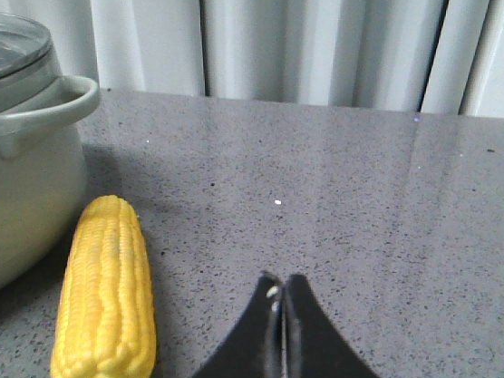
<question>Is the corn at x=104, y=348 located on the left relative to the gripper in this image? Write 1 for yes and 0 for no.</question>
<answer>1</answer>
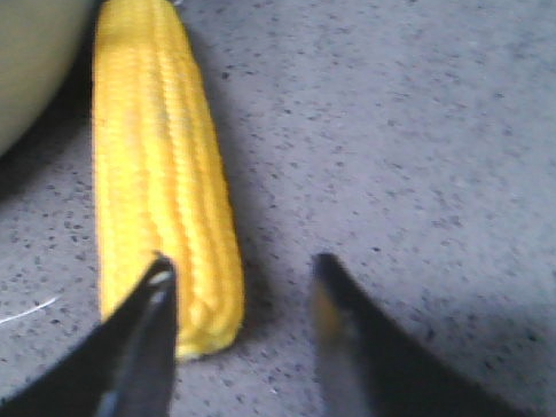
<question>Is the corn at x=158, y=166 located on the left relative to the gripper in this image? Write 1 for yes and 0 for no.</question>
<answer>1</answer>
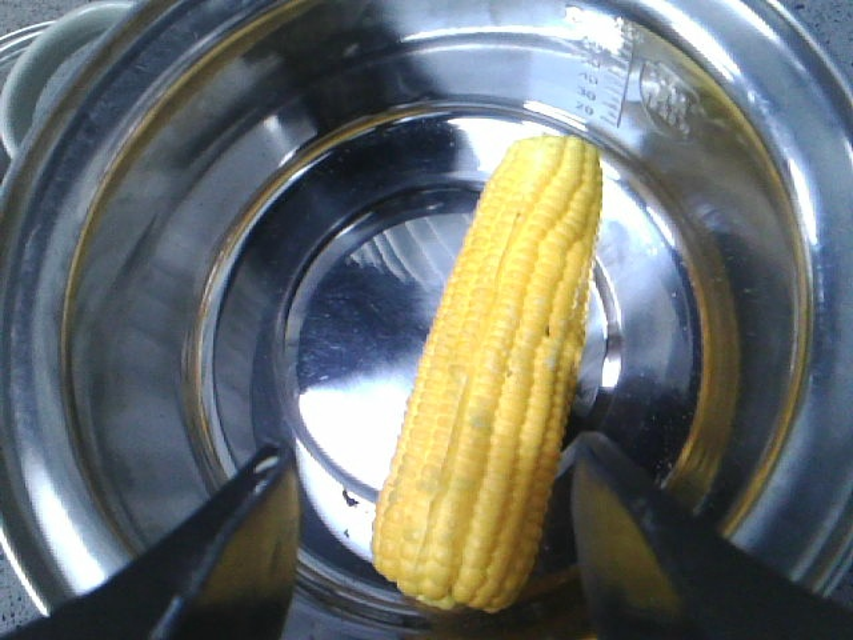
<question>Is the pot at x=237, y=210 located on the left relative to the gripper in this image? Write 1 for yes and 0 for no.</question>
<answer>1</answer>
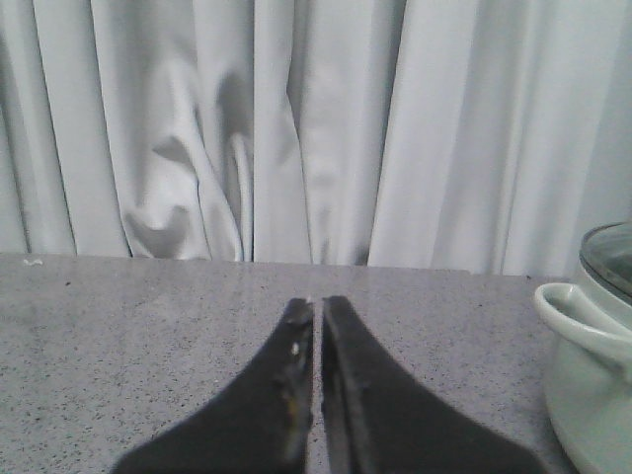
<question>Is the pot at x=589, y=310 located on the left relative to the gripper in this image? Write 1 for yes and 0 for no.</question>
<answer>0</answer>
